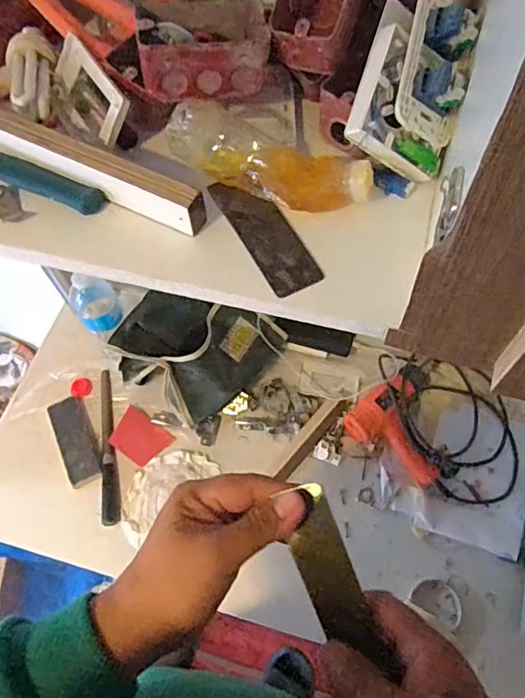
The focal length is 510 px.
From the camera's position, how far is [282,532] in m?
0.30

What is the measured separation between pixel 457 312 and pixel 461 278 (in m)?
0.04

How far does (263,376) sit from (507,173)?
32.19 inches

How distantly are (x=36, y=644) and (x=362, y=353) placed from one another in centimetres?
84.6

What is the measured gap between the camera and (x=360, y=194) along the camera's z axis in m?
0.41

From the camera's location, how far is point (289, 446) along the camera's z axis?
95.4 cm

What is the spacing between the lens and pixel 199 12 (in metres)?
0.42

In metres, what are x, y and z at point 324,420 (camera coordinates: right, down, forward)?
(0.117, 0.135, 0.968)

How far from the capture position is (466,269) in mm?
301

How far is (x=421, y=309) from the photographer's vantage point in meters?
0.34

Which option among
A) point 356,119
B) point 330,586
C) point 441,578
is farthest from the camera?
point 441,578

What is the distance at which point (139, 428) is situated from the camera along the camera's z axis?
99.7 cm

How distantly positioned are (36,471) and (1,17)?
733mm

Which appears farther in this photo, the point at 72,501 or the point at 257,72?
the point at 72,501

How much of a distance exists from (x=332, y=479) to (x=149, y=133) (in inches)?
26.83

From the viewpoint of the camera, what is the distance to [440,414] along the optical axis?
1000 mm

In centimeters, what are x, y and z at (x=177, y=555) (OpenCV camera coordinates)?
(-4.9, 12.0, 29.7)

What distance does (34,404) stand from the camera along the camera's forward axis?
101.6 centimetres

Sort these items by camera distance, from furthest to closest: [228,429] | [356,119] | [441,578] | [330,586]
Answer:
1. [228,429]
2. [441,578]
3. [356,119]
4. [330,586]

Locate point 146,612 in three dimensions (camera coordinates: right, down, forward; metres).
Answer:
(-0.065, 0.148, 0.287)

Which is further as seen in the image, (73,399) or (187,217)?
(73,399)

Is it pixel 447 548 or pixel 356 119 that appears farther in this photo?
pixel 447 548

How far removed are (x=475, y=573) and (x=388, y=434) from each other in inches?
10.44
